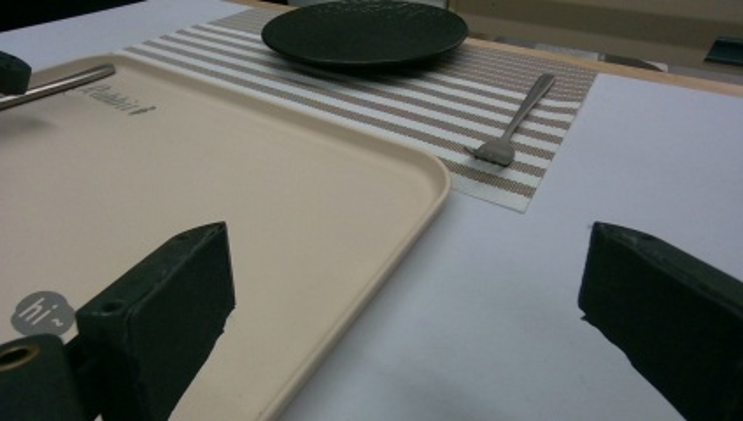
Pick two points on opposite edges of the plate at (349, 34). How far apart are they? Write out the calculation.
True size ≈ 20.1 cm
Edges: (261, 34), (467, 34)
Size in pixels = 467 - 261 = 206 px
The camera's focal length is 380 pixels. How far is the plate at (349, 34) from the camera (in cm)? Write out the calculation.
Distance from the camera = focal length * true size / size in pixels = 380 * 20.1 / 206 = 37.1 cm
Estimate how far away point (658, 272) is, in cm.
7.2
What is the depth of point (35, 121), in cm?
28.9
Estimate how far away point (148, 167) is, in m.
0.241
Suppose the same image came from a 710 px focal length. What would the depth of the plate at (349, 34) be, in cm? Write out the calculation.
Distance from the camera = focal length * true size / size in pixels = 710 * 20.1 / 206 = 69.3 cm
